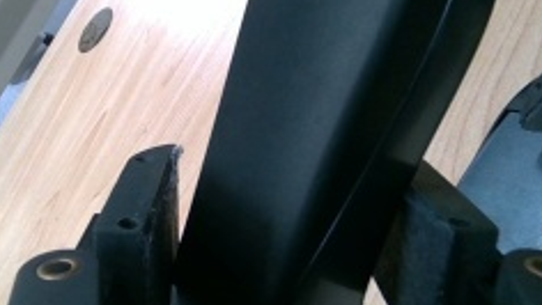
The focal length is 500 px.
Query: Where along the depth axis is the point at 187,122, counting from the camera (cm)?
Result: 30.8 cm
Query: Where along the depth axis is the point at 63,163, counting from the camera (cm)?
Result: 38.1 cm
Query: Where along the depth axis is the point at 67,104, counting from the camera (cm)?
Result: 42.0 cm
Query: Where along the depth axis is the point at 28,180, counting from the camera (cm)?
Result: 40.5 cm
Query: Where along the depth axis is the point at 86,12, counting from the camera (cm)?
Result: 48.5 cm
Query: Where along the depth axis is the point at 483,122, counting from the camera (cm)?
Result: 19.9 cm
